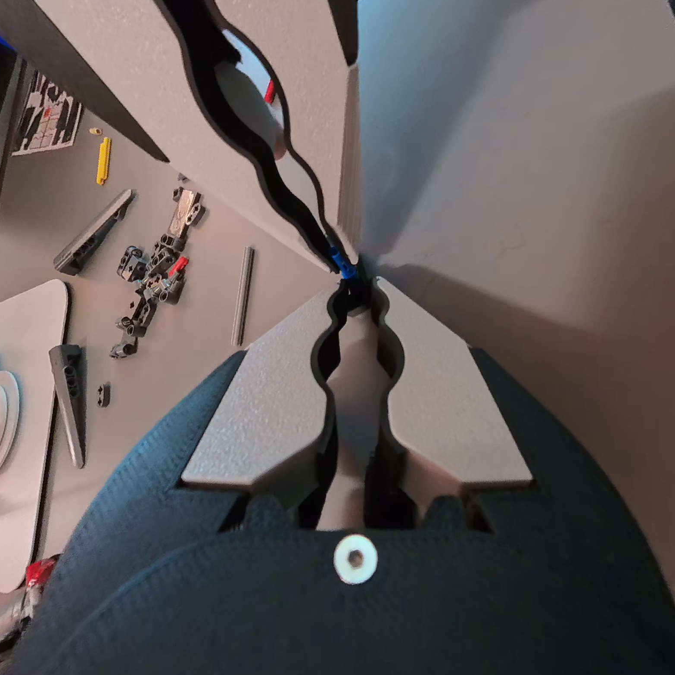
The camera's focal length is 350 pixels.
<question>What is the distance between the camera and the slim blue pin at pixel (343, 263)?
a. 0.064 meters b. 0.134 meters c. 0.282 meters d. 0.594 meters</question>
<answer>b.</answer>
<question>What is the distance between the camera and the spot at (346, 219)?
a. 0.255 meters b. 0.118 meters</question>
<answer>b.</answer>
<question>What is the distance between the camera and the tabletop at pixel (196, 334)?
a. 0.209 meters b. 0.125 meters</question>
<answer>a.</answer>
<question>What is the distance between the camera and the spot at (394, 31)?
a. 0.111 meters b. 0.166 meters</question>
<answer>b.</answer>
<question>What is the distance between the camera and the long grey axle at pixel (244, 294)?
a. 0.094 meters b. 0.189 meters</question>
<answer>b.</answer>
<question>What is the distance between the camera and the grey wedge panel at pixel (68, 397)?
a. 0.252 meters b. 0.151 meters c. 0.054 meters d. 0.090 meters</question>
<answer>a.</answer>
